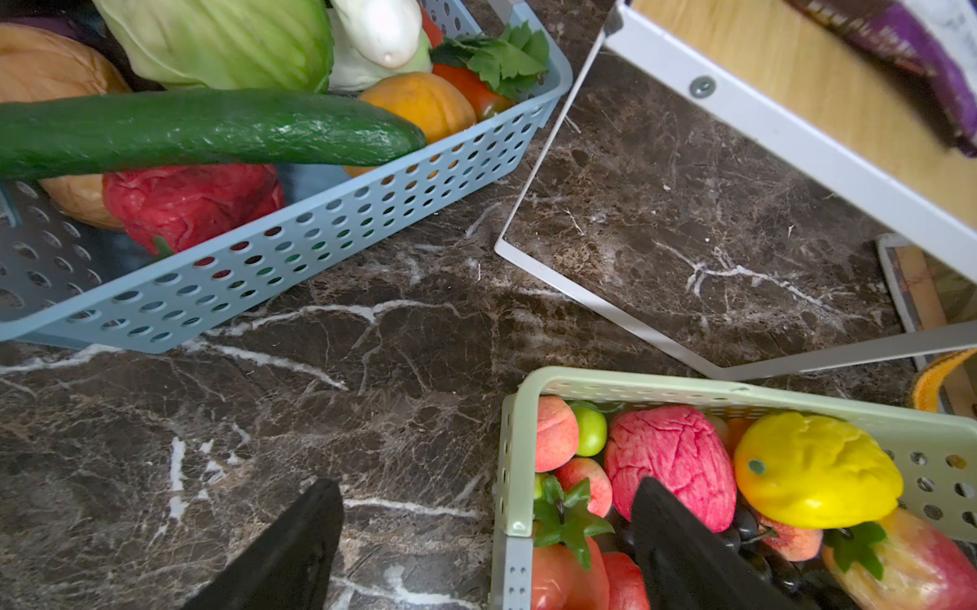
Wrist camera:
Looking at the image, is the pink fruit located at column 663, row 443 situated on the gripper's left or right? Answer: Right
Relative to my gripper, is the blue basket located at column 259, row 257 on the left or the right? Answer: Left
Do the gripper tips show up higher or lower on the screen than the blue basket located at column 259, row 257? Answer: Lower
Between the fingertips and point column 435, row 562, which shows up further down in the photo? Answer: Point column 435, row 562
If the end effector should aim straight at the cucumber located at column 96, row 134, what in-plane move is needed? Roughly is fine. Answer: Left 0.16m / up 0.08m
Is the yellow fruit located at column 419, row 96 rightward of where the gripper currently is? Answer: No
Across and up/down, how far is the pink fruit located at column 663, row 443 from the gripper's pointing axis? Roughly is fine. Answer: Right 0.10m / down 0.05m
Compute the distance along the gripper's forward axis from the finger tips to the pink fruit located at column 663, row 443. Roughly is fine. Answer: 0.07m
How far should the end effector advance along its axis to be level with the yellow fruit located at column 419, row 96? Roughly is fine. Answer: 0.16m
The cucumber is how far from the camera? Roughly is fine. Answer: 0.14m
